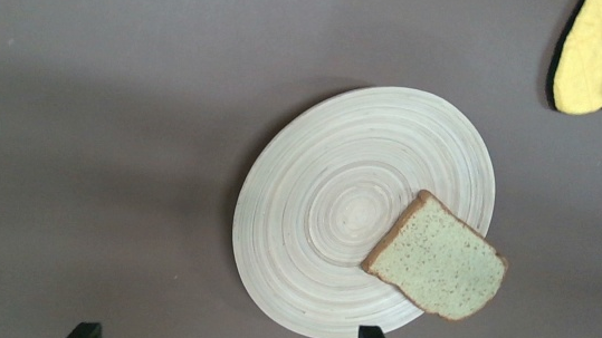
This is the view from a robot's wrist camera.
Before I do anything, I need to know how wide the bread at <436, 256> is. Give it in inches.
Something like 5.6 in.
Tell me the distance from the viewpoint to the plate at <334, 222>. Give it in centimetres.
Its depth is about 48.9 cm.
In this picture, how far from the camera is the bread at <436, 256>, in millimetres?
Maybe 488 mm.
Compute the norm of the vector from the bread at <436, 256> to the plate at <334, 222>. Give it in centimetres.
Estimated: 12.1 cm.
